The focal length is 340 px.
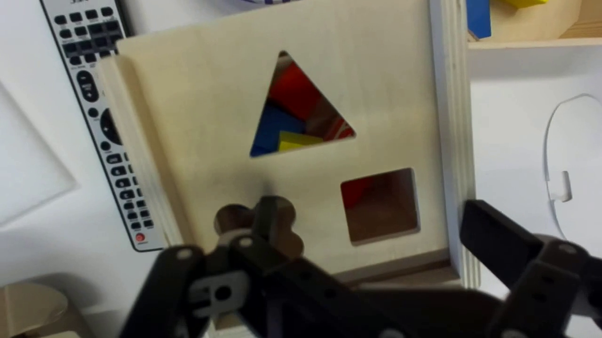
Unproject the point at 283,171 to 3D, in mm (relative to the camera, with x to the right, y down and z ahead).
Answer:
(-9, 1, 155)

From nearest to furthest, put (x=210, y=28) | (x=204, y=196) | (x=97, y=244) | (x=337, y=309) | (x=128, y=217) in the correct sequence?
1. (x=337, y=309)
2. (x=210, y=28)
3. (x=204, y=196)
4. (x=128, y=217)
5. (x=97, y=244)

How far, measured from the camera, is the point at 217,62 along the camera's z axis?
0.139m

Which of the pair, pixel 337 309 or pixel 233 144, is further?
pixel 233 144

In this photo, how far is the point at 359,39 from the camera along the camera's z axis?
0.456 ft

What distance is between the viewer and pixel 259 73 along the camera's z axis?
0.464 feet

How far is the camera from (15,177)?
10.95 inches

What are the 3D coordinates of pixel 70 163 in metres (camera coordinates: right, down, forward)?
(-0.187, -0.006, 0.278)

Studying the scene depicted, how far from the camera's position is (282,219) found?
0.515ft

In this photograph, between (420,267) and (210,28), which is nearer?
(210,28)

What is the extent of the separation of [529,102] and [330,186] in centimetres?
22.7

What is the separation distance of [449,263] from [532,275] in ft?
0.277

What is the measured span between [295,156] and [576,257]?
107 mm

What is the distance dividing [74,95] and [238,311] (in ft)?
0.774

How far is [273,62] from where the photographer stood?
0.141 meters

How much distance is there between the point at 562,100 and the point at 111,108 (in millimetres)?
331

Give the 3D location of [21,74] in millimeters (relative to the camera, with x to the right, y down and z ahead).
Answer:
(-208, -71, 256)

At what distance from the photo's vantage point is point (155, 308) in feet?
0.277

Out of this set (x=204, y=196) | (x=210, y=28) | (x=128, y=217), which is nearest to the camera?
(x=210, y=28)

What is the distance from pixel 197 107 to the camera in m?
0.144

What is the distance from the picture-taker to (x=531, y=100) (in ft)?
0.942

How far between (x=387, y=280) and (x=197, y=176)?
10.6 centimetres

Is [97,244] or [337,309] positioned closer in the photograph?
[337,309]
